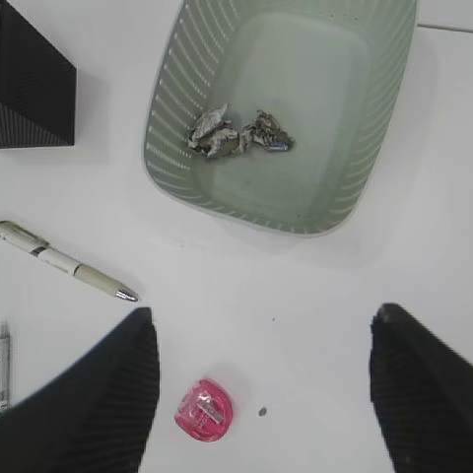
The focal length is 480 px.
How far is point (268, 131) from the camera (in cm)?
39.0
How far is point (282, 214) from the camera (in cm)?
39.6
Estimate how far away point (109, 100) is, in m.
0.42
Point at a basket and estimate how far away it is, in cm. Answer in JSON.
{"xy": [170, 128], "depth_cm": 36.0}
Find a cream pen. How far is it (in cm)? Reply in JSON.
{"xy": [58, 261], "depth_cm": 39.5}
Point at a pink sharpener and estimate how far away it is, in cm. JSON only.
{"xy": [205, 413], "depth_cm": 36.6}
